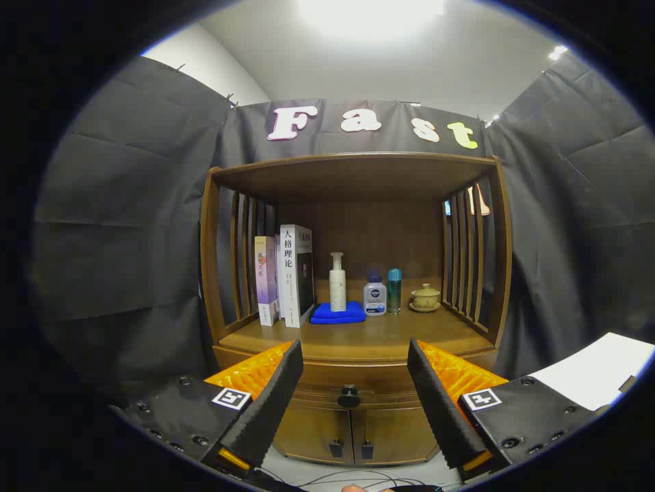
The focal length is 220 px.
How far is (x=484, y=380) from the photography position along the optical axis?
6.7 cm

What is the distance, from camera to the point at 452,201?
536 millimetres

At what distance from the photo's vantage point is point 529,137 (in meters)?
0.732

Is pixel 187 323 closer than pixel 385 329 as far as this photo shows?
No

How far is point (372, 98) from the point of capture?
3.870 feet

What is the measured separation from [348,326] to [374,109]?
54.34 inches

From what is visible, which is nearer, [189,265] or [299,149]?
[189,265]

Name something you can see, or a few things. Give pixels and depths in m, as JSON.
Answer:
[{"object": "bench", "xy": [355, 338], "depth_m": 0.408}, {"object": "closed brown wooden drawer", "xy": [346, 377], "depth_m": 0.303}]

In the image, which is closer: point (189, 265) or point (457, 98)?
point (189, 265)

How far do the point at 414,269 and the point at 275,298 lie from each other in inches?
16.14

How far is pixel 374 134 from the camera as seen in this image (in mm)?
1089

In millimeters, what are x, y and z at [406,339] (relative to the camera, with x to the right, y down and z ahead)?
(148, 209, 380)

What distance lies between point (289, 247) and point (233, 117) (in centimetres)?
129.2

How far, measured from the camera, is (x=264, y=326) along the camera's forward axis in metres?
0.479

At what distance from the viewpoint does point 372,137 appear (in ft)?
3.557

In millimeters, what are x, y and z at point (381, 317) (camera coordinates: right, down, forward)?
(133, 209, 531)

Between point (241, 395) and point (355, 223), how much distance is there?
635mm

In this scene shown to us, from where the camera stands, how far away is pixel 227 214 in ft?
3.038
